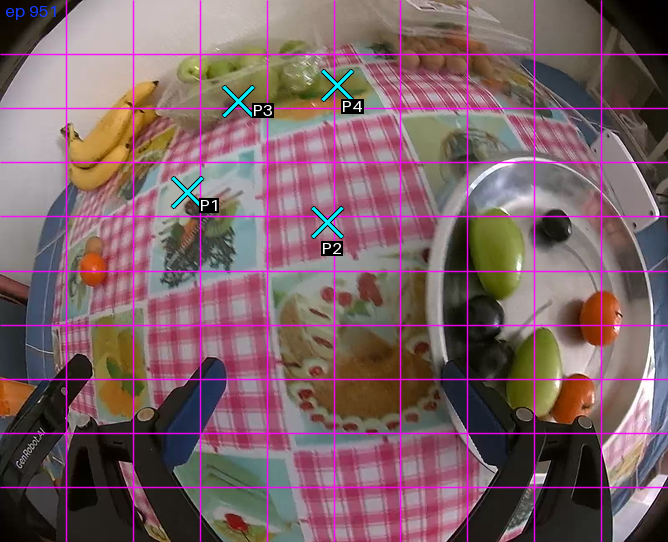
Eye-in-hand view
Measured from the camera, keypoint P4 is 0.21 m away.
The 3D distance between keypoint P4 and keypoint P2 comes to 0.17 m.
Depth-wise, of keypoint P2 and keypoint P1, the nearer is keypoint P2.
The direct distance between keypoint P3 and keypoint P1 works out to 0.11 m.
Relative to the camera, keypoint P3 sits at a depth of 0.20 m.
